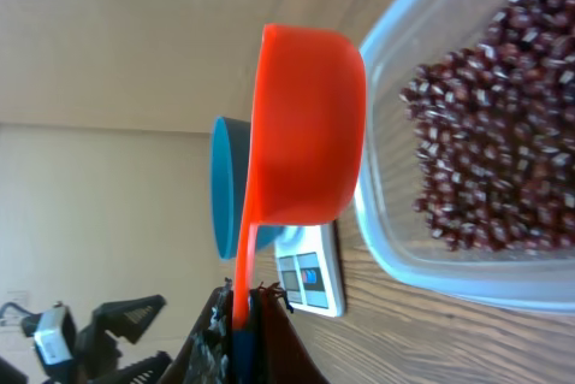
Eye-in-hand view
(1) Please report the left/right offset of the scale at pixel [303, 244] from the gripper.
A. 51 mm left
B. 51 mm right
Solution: B. 51 mm right
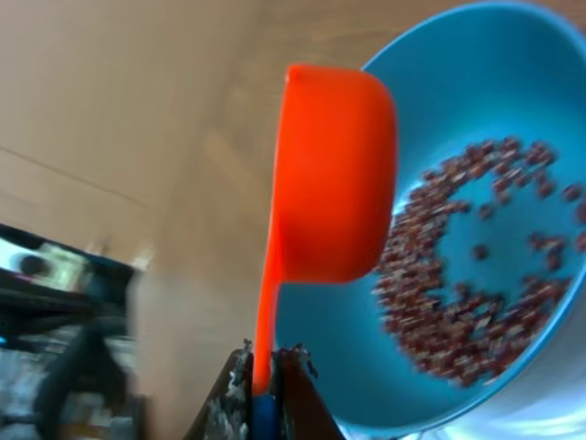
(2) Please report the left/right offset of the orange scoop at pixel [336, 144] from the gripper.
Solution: 13 mm right
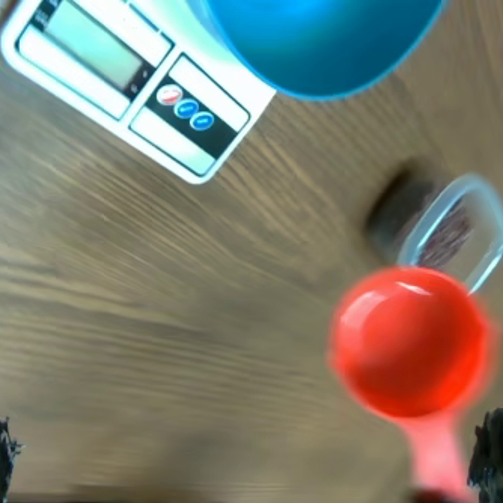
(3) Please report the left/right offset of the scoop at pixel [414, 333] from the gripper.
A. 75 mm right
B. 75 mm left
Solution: A. 75 mm right
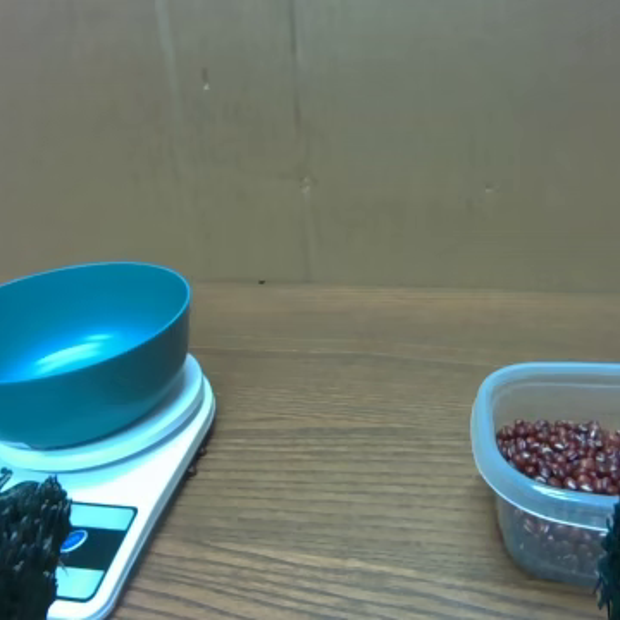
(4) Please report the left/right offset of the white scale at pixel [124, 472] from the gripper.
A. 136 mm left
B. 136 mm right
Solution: A. 136 mm left
